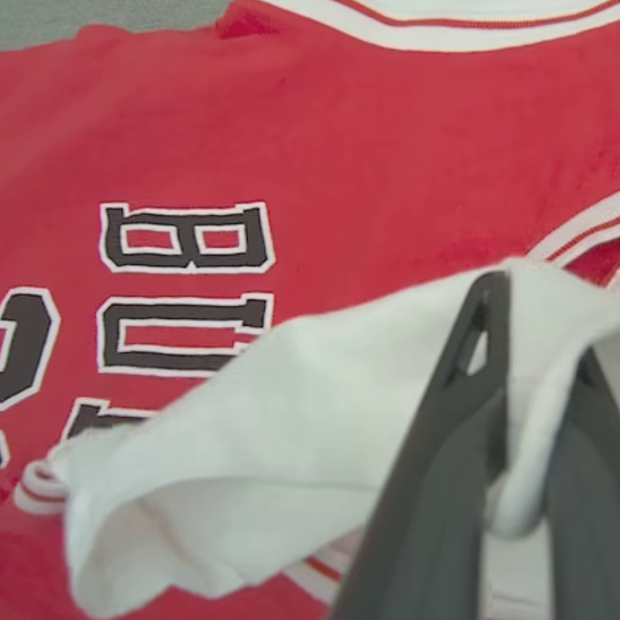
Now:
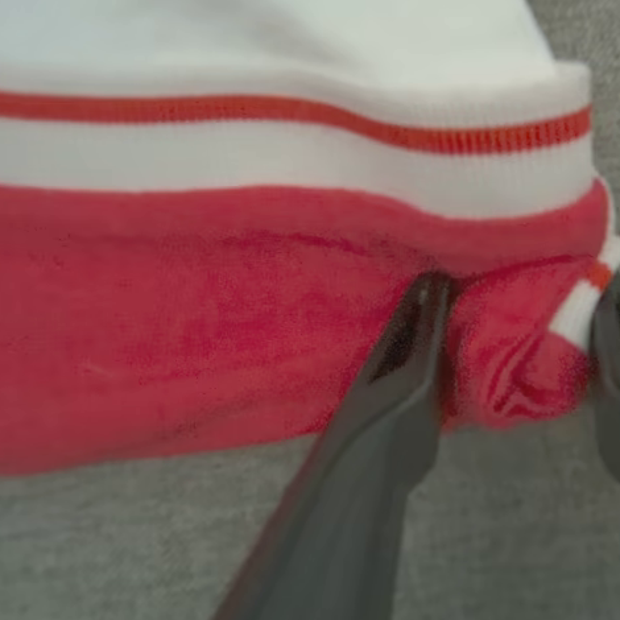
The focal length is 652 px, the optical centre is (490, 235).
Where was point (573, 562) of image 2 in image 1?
out of view
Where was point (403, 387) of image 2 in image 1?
on the gripper
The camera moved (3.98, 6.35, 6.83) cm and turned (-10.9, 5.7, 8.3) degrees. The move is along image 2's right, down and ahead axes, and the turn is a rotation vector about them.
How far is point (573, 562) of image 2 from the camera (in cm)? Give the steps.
Same point in image 1: out of view, so can't triangulate
Depth ≈ 8.8 cm
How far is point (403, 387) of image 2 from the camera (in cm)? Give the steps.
Same point in image 1: it moves with the camera, so can't triangulate
Depth ≈ 7.4 cm
